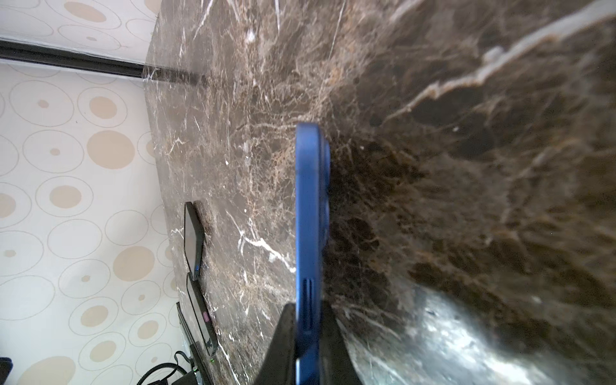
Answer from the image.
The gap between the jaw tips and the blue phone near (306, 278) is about 1.5 in.
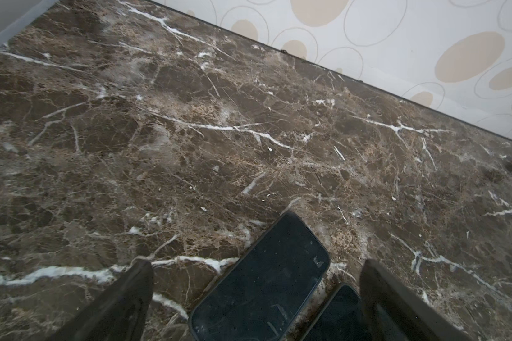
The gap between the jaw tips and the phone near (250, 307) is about 5.2 in.
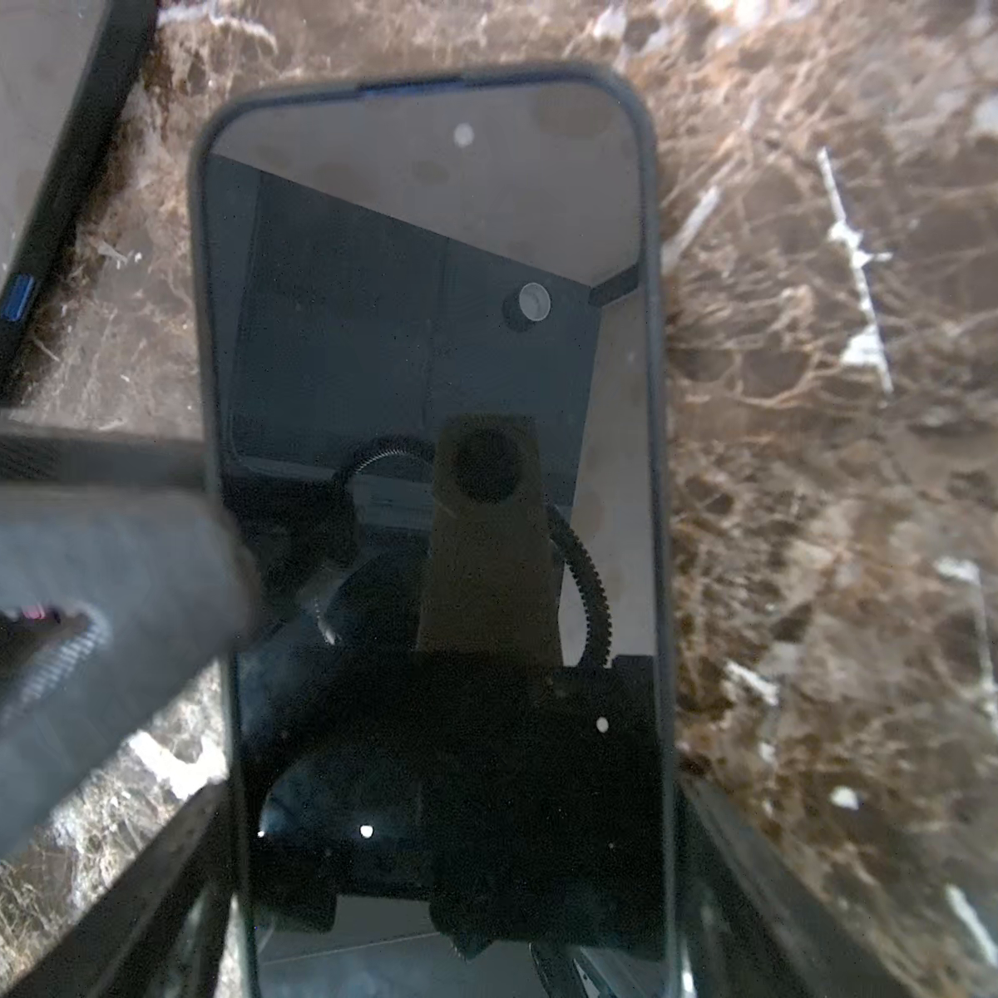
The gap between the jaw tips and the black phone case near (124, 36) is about 7.5 in.
